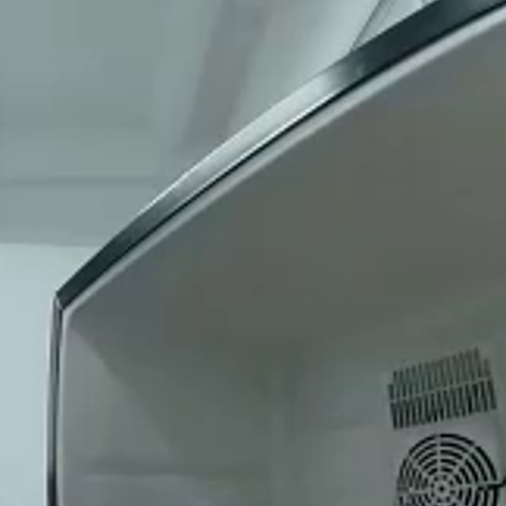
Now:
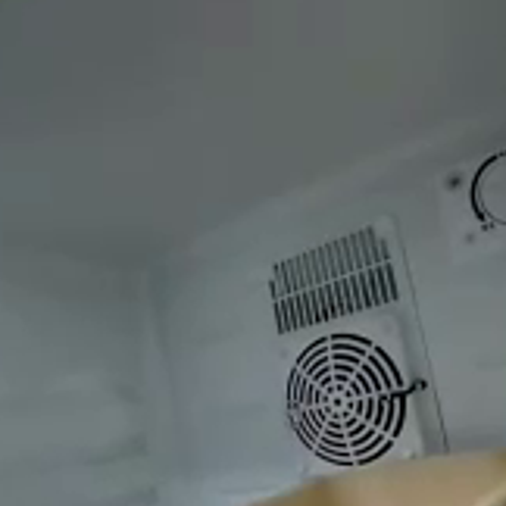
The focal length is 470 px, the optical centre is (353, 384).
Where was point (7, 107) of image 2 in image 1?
[221, 251]
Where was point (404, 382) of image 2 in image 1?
[498, 477]
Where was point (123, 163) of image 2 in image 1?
[292, 292]
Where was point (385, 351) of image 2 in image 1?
[484, 450]
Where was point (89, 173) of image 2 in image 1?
[263, 296]
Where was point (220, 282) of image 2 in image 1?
[346, 381]
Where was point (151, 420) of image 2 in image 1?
[275, 489]
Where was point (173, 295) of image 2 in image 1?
[303, 387]
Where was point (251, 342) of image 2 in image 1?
[368, 433]
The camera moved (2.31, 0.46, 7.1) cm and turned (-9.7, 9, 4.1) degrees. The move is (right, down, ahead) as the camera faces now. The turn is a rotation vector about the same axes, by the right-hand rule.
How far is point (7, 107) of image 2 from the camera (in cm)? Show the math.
In image 1: (221, 251)
Lens distortion: too large to triangulate
Depth ~ 15.0 cm
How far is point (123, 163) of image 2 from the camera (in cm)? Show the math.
In image 1: (292, 292)
Lens distortion: too large to triangulate
Depth ~ 21.3 cm
